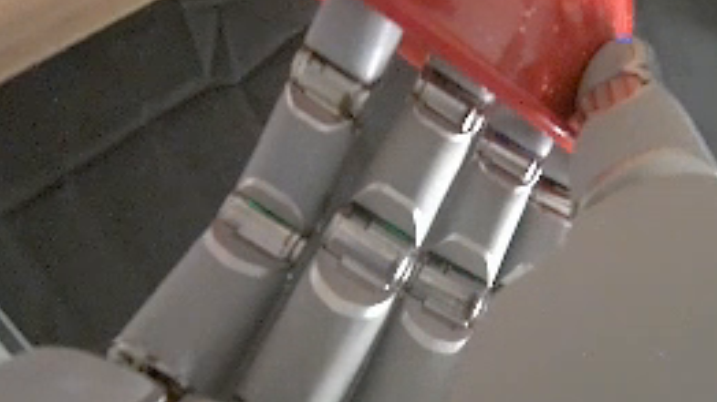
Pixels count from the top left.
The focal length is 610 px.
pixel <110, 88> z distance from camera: 76.3 cm.
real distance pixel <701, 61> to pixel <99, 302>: 84.2 cm.
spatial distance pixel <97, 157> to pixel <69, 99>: 6.2 cm.
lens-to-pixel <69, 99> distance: 76.1 cm.
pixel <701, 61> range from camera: 81.1 cm.
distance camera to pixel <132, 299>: 79.8 cm.
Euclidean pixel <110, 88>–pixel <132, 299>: 23.3 cm.
